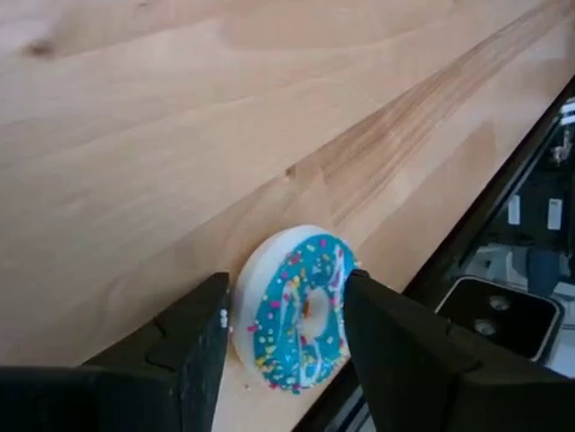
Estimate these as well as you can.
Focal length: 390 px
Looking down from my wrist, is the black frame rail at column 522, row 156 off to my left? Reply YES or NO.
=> NO
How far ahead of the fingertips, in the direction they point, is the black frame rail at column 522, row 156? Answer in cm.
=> 20.6 cm
